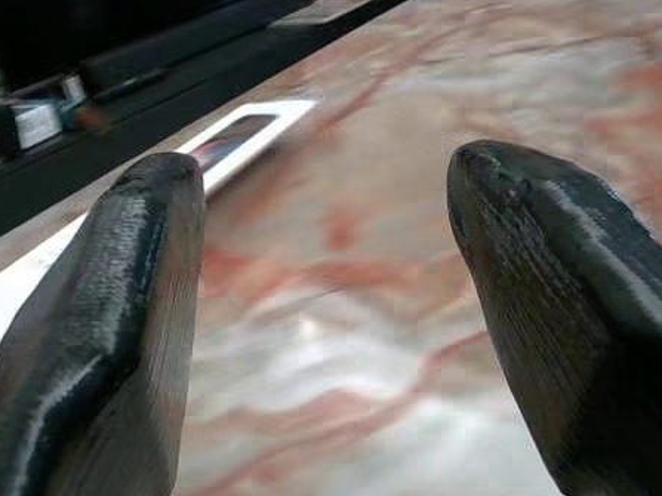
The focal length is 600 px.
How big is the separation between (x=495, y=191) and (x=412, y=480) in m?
0.146

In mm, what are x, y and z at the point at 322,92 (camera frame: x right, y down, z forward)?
(-10, -149, 571)

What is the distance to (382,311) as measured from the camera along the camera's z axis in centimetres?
27.5

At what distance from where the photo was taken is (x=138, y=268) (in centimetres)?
6.1

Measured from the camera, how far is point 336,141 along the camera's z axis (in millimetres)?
460

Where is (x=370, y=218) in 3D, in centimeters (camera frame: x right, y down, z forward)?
(2.2, -1.8, 35.0)

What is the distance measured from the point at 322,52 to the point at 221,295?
488 millimetres

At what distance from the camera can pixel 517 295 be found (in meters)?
0.078

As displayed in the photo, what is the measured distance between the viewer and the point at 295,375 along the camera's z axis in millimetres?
249

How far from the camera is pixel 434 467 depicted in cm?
20.4

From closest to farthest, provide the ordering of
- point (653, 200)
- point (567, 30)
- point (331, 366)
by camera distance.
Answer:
point (331, 366) < point (653, 200) < point (567, 30)

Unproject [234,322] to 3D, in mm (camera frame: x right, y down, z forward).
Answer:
(-46, 35, 284)

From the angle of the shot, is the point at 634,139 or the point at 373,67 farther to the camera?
the point at 373,67

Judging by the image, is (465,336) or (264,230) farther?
(264,230)

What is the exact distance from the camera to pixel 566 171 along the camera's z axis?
7.8 cm

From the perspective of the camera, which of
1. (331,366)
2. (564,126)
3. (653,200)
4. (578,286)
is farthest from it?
(564,126)

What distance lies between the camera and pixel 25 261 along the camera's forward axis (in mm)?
300

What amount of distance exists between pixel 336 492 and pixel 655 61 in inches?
17.83

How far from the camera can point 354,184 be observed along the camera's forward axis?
1.284 ft

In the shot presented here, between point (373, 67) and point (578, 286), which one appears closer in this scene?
point (578, 286)

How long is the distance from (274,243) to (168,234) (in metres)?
0.273

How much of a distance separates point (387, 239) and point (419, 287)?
0.049m
